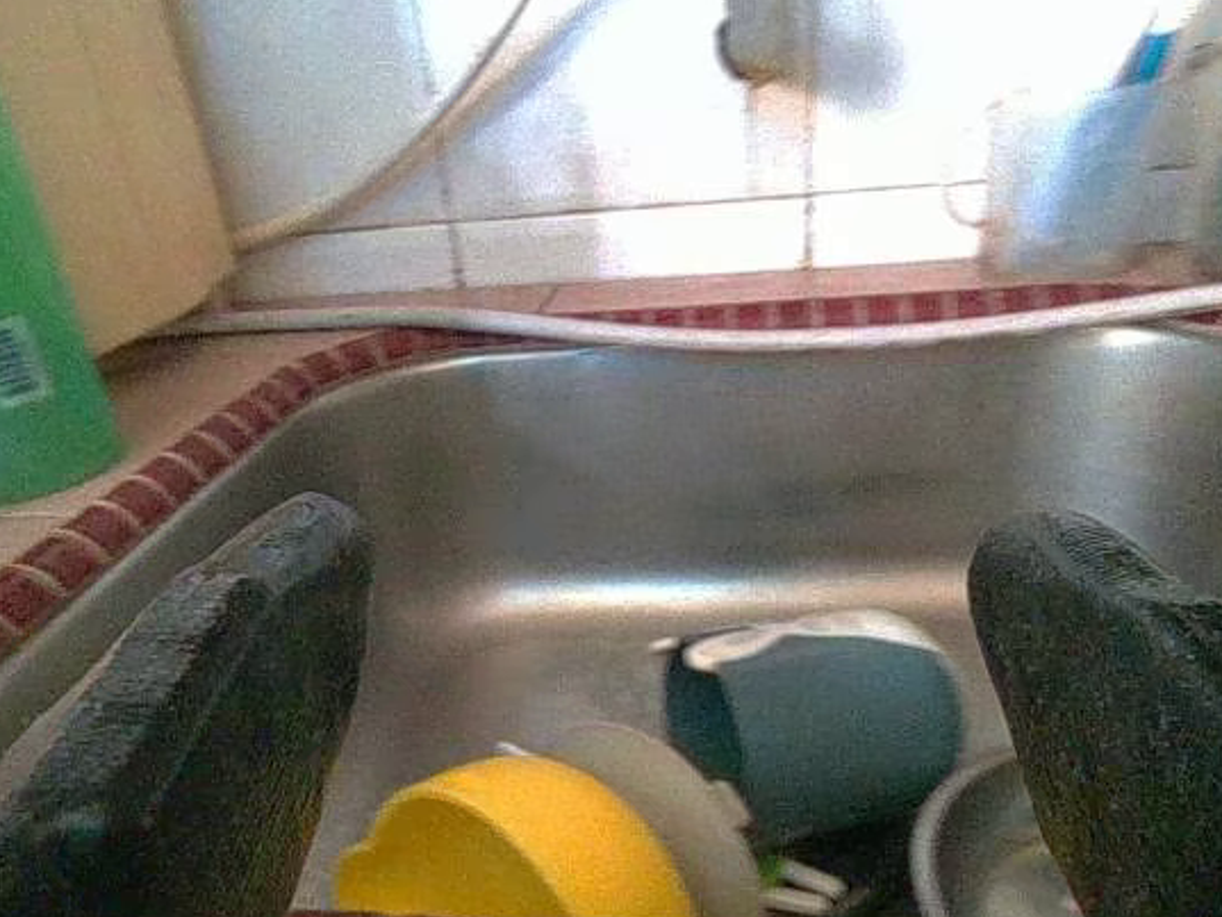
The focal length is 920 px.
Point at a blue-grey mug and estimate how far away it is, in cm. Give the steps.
Location: (822, 717)
Endpoints: (798, 622), (834, 836)
Apparent span = √((834 − 798)² + (836 − 622)²) = 217 px
True span ≈ 7.2 cm
Distance from the camera = focal length × true span / apparent span = 920 × 7.2 / 217 = 30.5 cm
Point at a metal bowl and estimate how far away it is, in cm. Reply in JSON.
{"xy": [981, 838], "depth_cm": 30.7}
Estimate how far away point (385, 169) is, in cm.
47.3
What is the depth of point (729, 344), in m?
0.396
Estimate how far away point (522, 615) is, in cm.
45.7
